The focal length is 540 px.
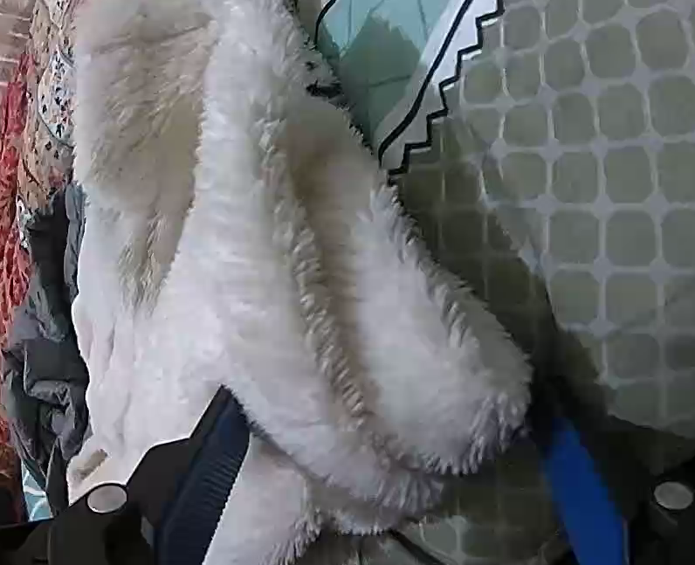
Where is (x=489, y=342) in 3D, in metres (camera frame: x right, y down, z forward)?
(0.028, 0.012, 0.102)

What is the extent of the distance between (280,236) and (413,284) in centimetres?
2.9

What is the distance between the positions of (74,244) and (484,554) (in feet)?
2.815

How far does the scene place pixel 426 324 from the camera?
103 millimetres

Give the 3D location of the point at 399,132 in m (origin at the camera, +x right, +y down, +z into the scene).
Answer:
(0.014, -0.040, 0.139)

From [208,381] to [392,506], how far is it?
2.09 inches

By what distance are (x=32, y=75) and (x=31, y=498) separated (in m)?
0.941

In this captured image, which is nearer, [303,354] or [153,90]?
[303,354]

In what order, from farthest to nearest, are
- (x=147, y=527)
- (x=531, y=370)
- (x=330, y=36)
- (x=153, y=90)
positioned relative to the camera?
(x=330, y=36) → (x=153, y=90) → (x=531, y=370) → (x=147, y=527)

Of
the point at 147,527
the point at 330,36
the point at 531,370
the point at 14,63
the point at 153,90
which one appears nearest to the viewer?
the point at 147,527

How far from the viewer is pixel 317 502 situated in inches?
5.14

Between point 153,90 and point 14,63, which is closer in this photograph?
point 153,90

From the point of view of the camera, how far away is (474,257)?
12.1cm

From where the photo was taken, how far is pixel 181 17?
14.2 cm

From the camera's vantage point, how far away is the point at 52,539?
69mm

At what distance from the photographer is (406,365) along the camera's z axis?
0.339ft

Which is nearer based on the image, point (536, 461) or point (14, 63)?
point (536, 461)

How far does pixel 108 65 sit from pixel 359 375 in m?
0.116

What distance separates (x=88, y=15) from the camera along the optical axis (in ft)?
0.444

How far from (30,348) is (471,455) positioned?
732mm

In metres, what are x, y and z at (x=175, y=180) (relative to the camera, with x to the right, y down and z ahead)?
(-0.054, -0.031, 0.159)

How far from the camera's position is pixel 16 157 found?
111.1 cm

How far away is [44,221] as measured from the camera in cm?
83.1
